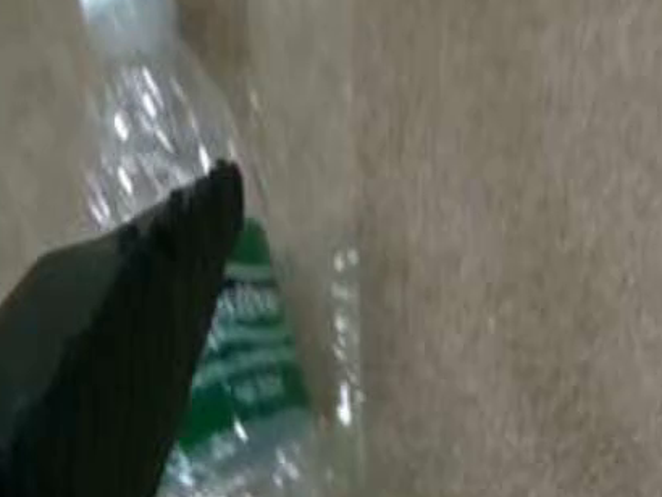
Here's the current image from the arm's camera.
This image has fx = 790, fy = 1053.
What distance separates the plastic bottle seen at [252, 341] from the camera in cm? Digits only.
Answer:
26.1
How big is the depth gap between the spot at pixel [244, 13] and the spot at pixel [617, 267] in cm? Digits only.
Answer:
4.4
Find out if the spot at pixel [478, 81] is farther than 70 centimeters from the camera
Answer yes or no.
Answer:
no
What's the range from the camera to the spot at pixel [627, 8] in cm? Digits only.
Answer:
29.5
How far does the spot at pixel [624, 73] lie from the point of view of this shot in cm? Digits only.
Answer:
29.4
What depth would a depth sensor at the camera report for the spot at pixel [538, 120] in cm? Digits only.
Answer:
30.1
